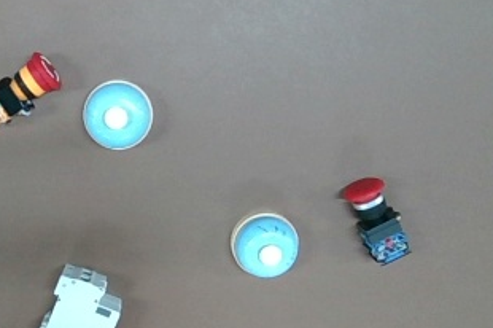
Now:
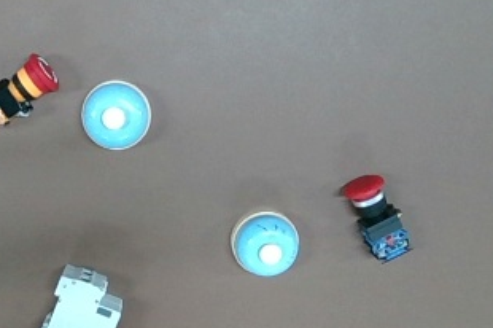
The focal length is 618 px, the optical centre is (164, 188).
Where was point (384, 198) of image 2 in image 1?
[383, 201]
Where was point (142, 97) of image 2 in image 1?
[144, 98]
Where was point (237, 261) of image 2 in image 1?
[237, 263]
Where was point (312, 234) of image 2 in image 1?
[312, 236]
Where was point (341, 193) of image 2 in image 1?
[341, 195]
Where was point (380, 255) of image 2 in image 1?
[379, 258]
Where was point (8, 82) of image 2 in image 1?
[10, 80]
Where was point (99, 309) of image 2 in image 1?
[98, 309]
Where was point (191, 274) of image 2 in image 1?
[191, 275]
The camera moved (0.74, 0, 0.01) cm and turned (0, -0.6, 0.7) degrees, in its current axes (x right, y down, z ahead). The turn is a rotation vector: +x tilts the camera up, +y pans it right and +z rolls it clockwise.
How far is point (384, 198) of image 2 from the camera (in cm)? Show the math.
In image 1: (383, 201)
Lens distortion: small
Corrected for the turn = (383, 201) rotated by (0, 0.6, -0.7) degrees = (390, 198)
Disparity in x = 390 - 384 = 6 px, too small to triangulate
Estimated depth ≈ 57.0 cm
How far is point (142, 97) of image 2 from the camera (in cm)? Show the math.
In image 1: (144, 98)
Lens distortion: small
Corrected for the turn = (144, 98) rotated by (0, 0.6, -0.7) degrees = (149, 98)
Disparity in x = 149 - 142 = 7 px, too small to triangulate
Estimated depth ≈ 56.1 cm
